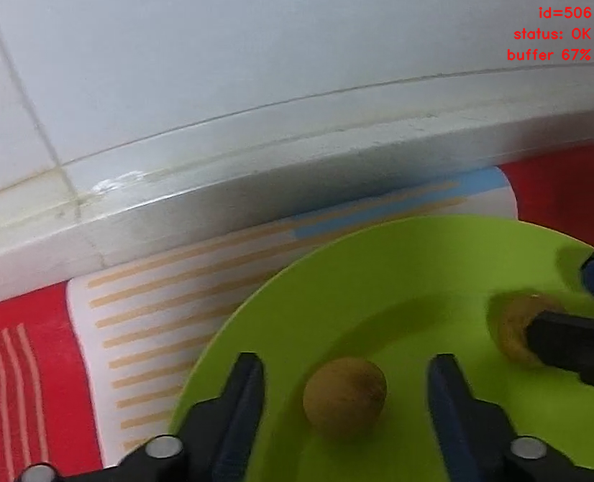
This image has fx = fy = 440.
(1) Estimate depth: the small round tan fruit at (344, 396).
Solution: ~13 centimetres
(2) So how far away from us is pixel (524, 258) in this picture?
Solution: ~16 centimetres
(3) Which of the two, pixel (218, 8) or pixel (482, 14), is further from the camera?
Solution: pixel (482, 14)
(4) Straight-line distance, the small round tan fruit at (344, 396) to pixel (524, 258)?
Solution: ~9 centimetres
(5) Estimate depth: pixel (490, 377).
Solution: ~15 centimetres
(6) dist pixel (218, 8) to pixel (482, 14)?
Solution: ~10 centimetres
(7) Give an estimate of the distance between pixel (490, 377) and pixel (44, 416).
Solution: ~18 centimetres
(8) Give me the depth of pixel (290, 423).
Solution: ~14 centimetres
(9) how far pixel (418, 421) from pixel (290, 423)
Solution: ~4 centimetres
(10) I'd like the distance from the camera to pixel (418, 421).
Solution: ~14 centimetres
